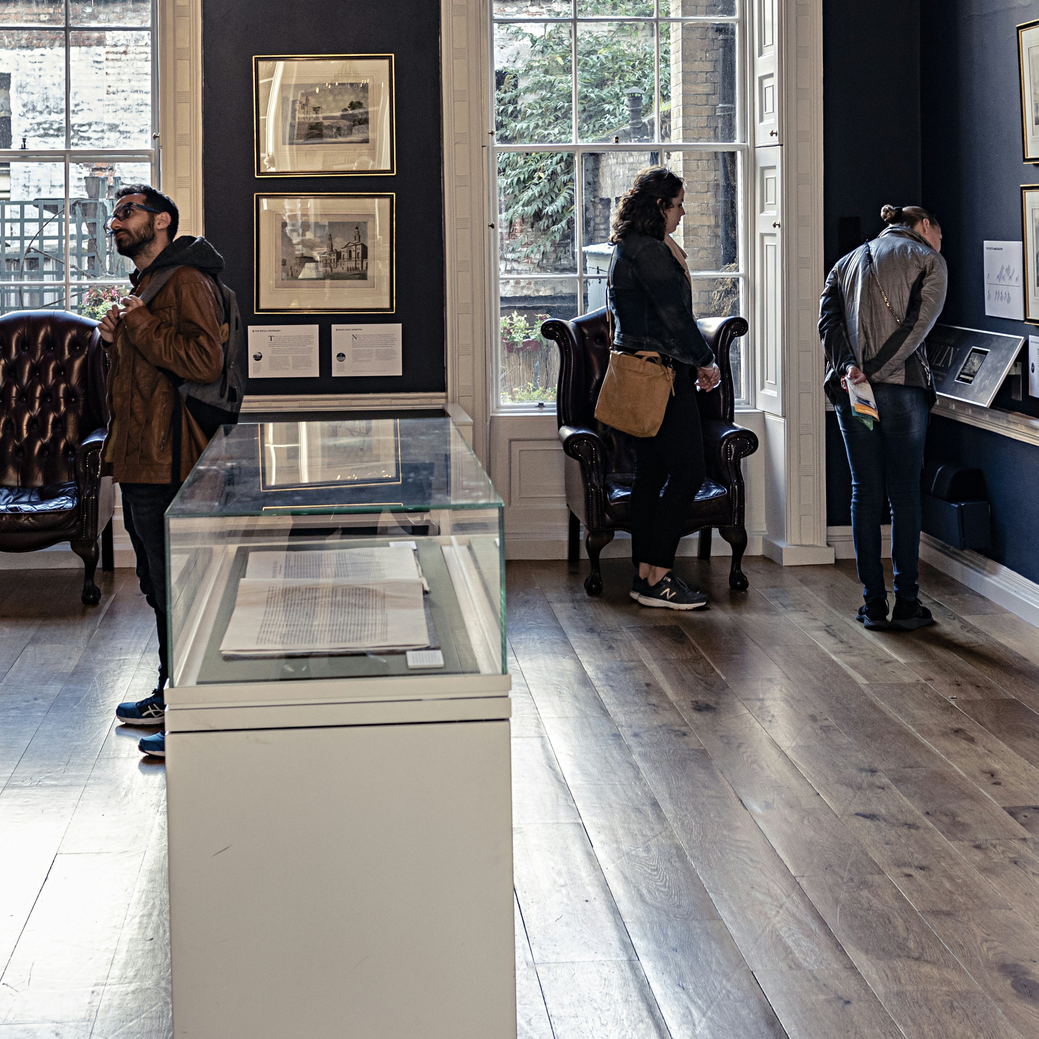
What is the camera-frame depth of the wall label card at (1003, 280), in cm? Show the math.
Edge pixels: (1002, 240), (1004, 319)
Physical size across the view ~ 31.8 cm
Size in pixels = sqrt((1004 - 1002)**2 + (319 - 240)**2) = 79 px
Focal length ~ 1730 px
Depth = focal length * physical size / size in pixels = 1730 * 31.8 / 79 = 696.4 cm
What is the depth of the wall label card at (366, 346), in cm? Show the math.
Edge pixels: (331, 348), (401, 348)
Physical size across the view ~ 32.0 cm
Size in pixels = 401 - 331 = 70 px
Depth = focal length * physical size / size in pixels = 1730 * 32.0 / 70 = 790.9 cm
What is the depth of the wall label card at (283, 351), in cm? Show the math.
Edge pixels: (248, 351), (319, 351)
Physical size across the view ~ 31.8 cm
Size in pixels = 319 - 248 = 71 px
Depth = focal length * physical size / size in pixels = 1730 * 31.8 / 71 = 774.8 cm
